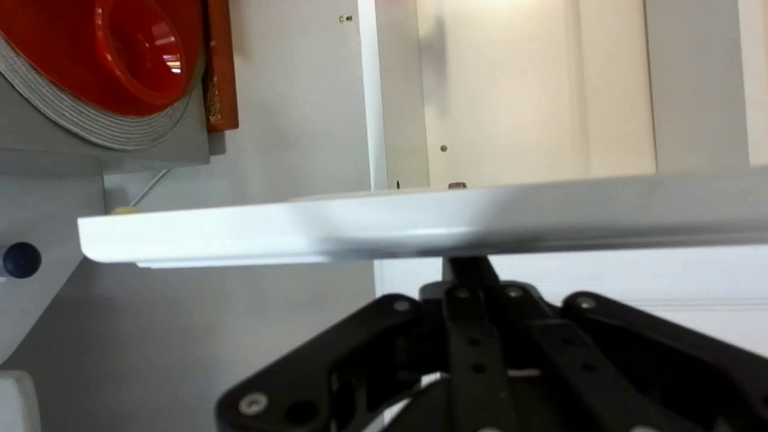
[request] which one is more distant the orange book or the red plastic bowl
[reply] the orange book
